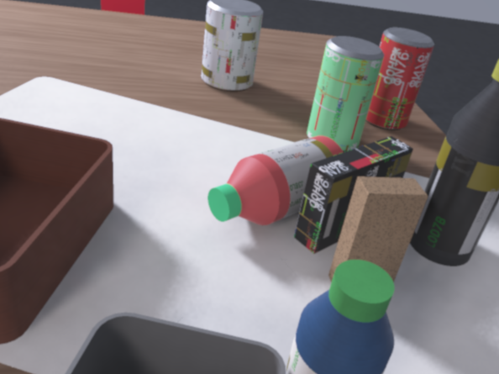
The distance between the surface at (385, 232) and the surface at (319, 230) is 6.9 cm.
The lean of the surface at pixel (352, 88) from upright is 0°.
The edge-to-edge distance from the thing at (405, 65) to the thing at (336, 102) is 5.2 cm.
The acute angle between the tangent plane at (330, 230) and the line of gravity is 0°.
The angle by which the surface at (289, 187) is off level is 58°.
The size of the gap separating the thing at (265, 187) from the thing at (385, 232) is 6.1 cm.
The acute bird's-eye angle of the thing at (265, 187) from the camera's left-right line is 39°.
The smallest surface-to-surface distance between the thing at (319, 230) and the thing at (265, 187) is 0.9 cm.
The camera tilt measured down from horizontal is 33°.
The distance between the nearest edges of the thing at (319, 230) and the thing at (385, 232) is 2.7 cm.
